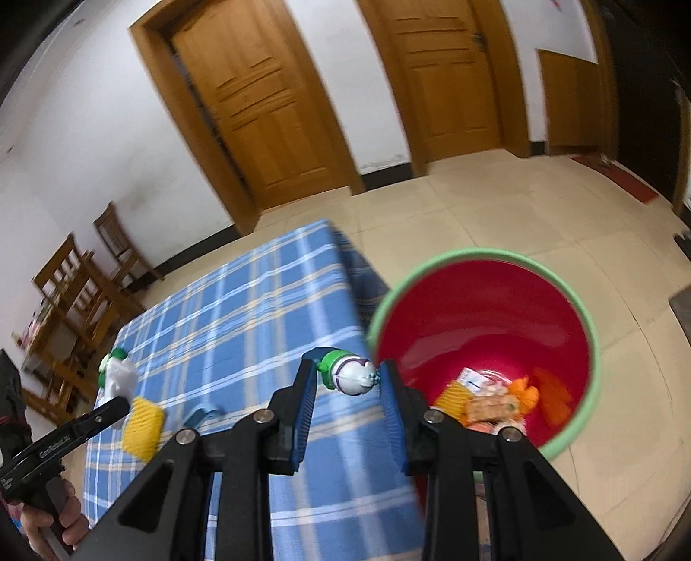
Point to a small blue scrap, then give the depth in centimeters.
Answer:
[203, 414], 23.1 centimeters

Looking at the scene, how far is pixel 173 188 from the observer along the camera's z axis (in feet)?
5.04

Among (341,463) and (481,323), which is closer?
(341,463)

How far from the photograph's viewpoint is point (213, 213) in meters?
1.75

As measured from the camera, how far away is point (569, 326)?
8.25 inches

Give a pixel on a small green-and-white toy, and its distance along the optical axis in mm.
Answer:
[350, 376], 115 mm

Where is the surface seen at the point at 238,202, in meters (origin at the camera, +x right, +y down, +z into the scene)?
(-0.807, -0.732, 1.781)

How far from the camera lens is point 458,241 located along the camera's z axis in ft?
3.60

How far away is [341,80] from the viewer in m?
1.14

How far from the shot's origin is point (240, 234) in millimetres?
1906

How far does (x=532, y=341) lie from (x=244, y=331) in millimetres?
385

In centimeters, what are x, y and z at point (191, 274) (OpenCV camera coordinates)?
(-123.0, -20.7, 185.6)

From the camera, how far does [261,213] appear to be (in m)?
2.06

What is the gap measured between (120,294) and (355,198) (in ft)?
5.73

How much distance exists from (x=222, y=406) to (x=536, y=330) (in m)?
0.39

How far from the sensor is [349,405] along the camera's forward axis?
7.83 inches

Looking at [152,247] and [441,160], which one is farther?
[152,247]

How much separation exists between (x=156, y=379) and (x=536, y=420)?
57.4 centimetres

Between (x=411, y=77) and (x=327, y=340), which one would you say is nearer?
(x=327, y=340)
